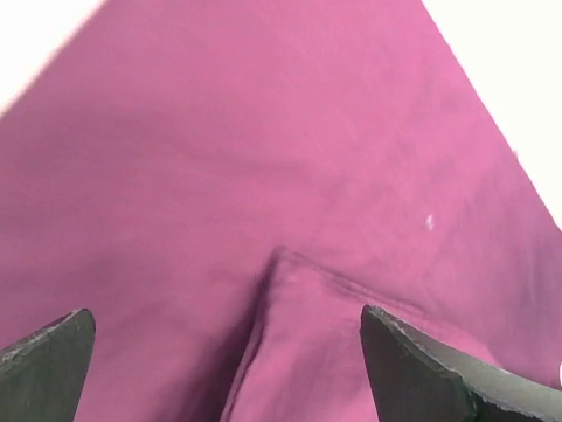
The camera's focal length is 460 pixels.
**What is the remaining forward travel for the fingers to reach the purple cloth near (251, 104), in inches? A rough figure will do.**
6

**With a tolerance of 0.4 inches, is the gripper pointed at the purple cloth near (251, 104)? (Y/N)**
N

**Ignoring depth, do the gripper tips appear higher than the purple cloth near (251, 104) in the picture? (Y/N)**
N

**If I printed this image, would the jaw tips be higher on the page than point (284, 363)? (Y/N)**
Y

